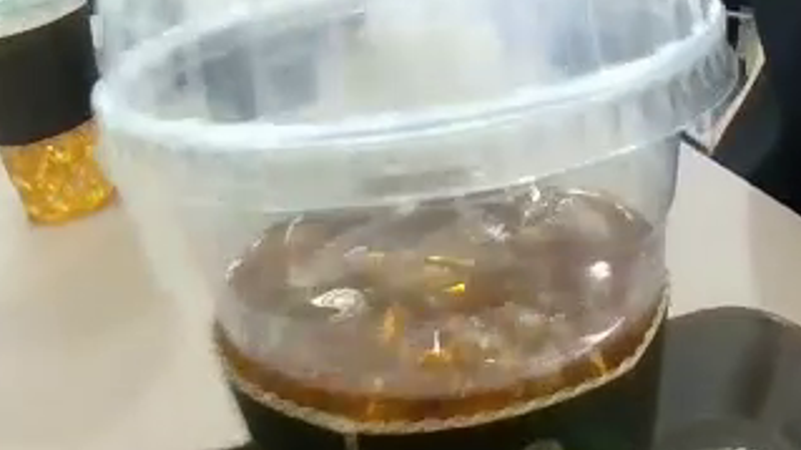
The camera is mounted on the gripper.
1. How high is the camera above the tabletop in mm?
roughly 184 millimetres
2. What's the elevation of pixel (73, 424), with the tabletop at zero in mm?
roughly 0 millimetres
